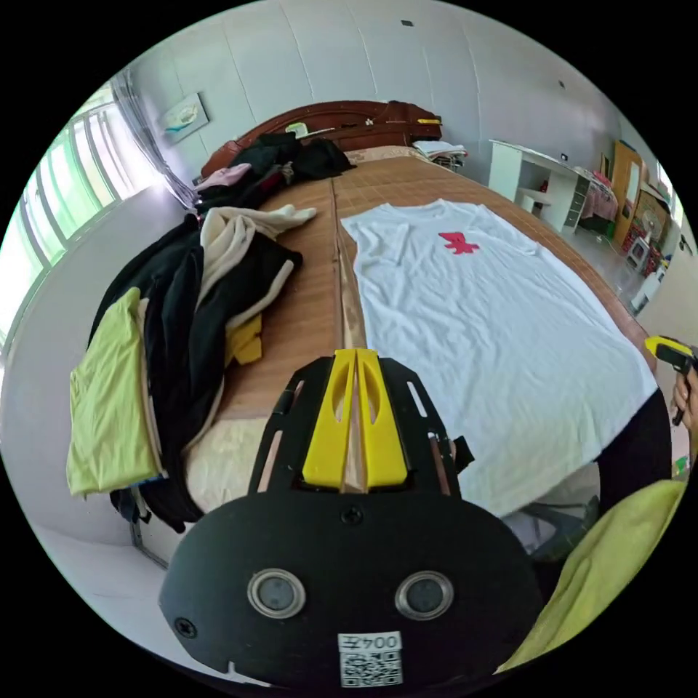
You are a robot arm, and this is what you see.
Question: Say the depth of the spot at pixel x=193, y=312. Give it in m.
Answer: 0.382 m

Question: Determine whether the spot at pixel x=499, y=427 is positioned at a distance of less than 0.1 m from the camera. True or false?
Answer: false

Question: I want the depth gap: how far behind the spot at pixel x=480, y=414 is the spot at pixel x=301, y=339 in m?
Answer: 0.175 m

Question: how far between the spot at pixel x=193, y=312 and the spot at pixel x=194, y=403
Give it in m.
Answer: 0.204 m

Question: Let me know the depth of the spot at pixel x=209, y=201. Give it in m.
Answer: 0.971 m

Question: Which is closer: the spot at pixel x=379, y=499, the spot at pixel x=194, y=403?
Answer: the spot at pixel x=379, y=499

